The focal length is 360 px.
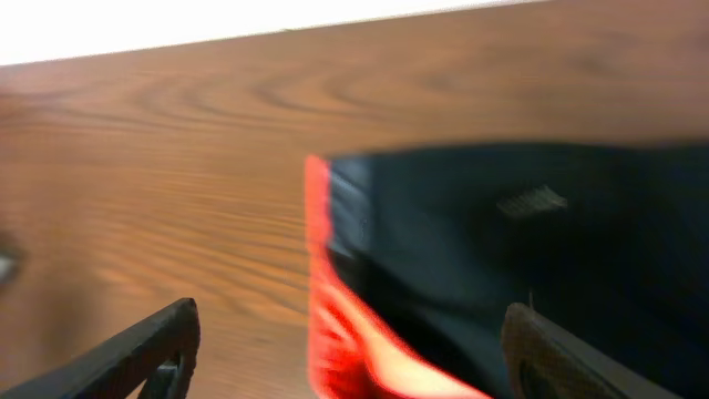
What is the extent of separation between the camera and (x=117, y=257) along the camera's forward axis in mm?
377

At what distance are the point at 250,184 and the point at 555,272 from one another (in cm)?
27.8

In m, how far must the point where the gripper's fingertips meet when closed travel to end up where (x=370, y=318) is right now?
0.18

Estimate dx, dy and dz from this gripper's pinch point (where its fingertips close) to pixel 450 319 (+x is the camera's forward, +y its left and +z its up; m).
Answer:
(0.164, -0.072, -0.053)

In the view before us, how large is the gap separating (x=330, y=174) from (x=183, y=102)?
0.798 feet

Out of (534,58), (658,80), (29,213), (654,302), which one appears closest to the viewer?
(654,302)

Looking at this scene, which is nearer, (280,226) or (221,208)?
(280,226)

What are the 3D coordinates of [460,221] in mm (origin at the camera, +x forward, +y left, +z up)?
(287, -87, -19)

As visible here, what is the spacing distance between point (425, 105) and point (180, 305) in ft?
0.98

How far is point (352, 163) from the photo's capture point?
33.9 centimetres

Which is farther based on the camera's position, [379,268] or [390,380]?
[379,268]

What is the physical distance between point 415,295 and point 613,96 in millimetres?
229

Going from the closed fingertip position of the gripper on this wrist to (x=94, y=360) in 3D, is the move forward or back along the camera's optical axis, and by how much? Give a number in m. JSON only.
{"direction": "back", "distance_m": 0.033}

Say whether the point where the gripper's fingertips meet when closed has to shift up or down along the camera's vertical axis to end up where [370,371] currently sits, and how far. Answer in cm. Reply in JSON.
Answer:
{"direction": "down", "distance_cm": 9.0}

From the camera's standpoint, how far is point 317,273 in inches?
11.98

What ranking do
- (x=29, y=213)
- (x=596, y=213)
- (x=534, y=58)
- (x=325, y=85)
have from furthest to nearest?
(x=29, y=213), (x=325, y=85), (x=534, y=58), (x=596, y=213)

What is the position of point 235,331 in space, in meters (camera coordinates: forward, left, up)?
(0.304, 0.098, -0.114)

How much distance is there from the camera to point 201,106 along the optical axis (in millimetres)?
438

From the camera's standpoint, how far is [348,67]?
393mm

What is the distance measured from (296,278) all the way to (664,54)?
35.8cm

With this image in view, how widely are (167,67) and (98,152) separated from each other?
14.6 centimetres

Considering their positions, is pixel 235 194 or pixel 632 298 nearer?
pixel 632 298

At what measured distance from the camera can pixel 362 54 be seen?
15.50 inches

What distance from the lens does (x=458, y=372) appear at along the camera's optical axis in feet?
0.80

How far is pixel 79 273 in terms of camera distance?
38.4 centimetres

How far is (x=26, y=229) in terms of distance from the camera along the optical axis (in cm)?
44.0

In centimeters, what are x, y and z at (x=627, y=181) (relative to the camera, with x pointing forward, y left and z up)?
(26.2, -20.4, 1.2)
